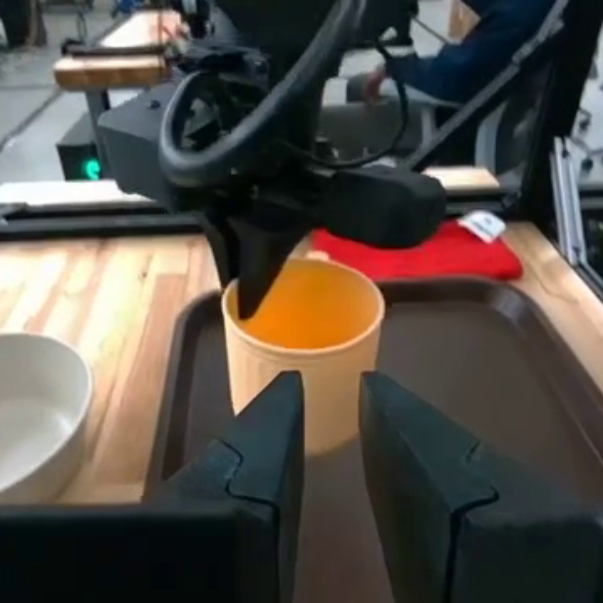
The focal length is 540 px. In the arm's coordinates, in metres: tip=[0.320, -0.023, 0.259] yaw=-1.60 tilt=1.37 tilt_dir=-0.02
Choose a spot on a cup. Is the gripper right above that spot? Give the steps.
Cup: at (312, 329)
Spot straight below the gripper: below the picture
Offset right in the picture ≈ -0.001 m
Offset up in the picture ≈ 0.198 m
Picture right, in the arm's axes = (cos(yaw), sin(yaw)) = (cos(-1.60), sin(-1.60)) = (-0.029, -1.000)
Picture up, in the arm's axes = (-sin(yaw), cos(yaw)) = (1.000, -0.029)
Move = offset right × picture right + offset up × picture up = -0.001 × (-0.029, -1.000) + 0.198 × (1.000, -0.029) = (0.198, -0.005) m
Target = tip + move = (0.320, -0.023) + (0.198, -0.005) = (0.518, -0.028) m
Distance to move = √(0.198² + (-0.005)²) = 0.198 m
Lined up (within 0.02 m)? 0.198 ≥ 0.02, so no
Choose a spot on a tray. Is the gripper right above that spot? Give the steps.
Tray: at (476, 352)
Spot straight below the gripper: below the picture
Offset right in the picture ≈ 0.156 m
Offset up in the picture ≈ 0.329 m
Picture right, in the arm's axes = (cos(yaw), sin(yaw)) = (cos(-1.60), sin(-1.60)) = (-0.029, -1.000)
Picture up, in the arm's axes = (-sin(yaw), cos(yaw)) = (1.000, -0.029)
Move = offset right × picture right + offset up × picture up = 0.156 × (-0.029, -1.000) + 0.329 × (1.000, -0.029) = (0.324, -0.166) m
Target = tip + move = (0.320, -0.023) + (0.324, -0.166) = (0.644, -0.189) m
Distance to move = √(0.324² + (-0.166)²) = 0.364 m
Lined up (within 0.02 m)? 0.364 ≥ 0.02, so no
